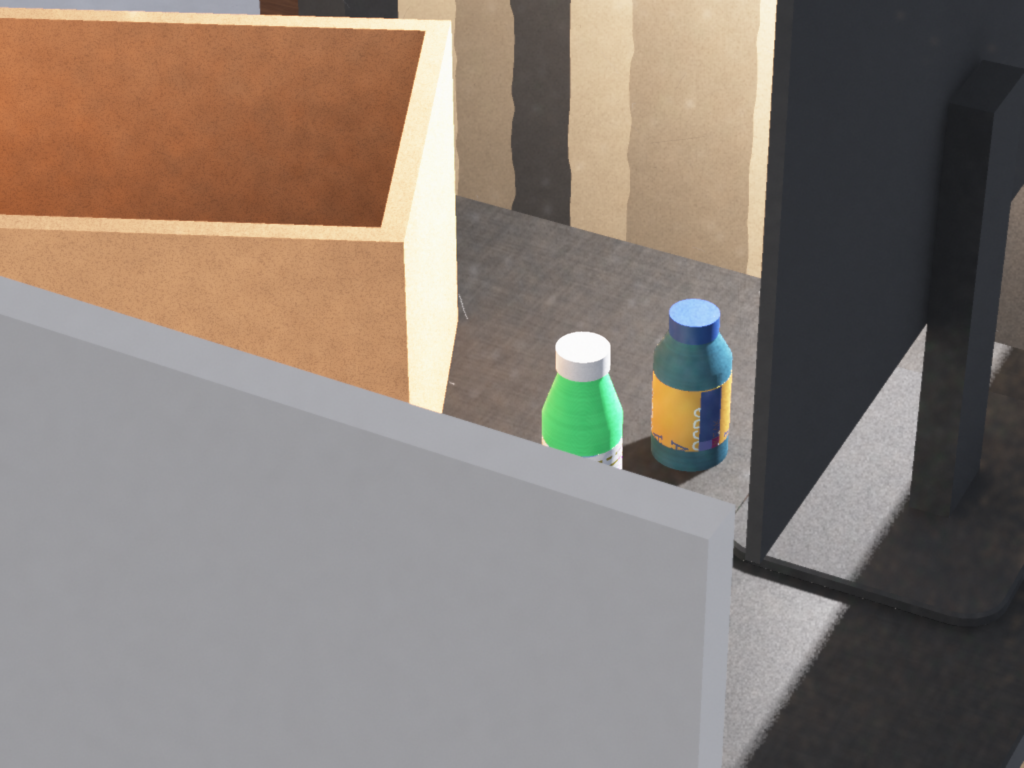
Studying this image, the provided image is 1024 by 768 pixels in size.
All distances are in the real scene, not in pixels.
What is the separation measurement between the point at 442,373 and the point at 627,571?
818 mm

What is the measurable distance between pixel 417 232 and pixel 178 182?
0.27m

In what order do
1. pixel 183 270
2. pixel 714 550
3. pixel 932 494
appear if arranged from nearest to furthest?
pixel 714 550, pixel 183 270, pixel 932 494

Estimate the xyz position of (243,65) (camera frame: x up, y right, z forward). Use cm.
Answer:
(19.7, -16.6, 161.9)

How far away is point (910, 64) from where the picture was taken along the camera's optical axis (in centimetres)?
131.2

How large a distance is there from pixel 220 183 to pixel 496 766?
32.47 inches

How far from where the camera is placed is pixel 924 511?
1542 millimetres

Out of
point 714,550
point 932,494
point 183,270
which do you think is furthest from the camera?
point 932,494

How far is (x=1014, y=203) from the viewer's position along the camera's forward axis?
1.92 metres

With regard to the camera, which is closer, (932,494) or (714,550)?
(714,550)

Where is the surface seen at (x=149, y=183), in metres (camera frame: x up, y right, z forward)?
(0.128, -0.232, 1.673)

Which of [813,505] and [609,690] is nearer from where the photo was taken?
[609,690]

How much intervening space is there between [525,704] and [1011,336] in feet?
3.82

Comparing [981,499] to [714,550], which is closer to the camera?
[714,550]

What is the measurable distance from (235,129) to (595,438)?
34.8 centimetres

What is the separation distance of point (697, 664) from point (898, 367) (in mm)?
857

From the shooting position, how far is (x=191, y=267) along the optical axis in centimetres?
141.3

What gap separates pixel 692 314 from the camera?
155.4 cm

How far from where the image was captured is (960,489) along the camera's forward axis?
5.067 ft

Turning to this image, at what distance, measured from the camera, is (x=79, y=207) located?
66.44 inches

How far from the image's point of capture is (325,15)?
7.033ft

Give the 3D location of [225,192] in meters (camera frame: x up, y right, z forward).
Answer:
(0.122, -0.183, 1.673)

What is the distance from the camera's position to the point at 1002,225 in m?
1.47
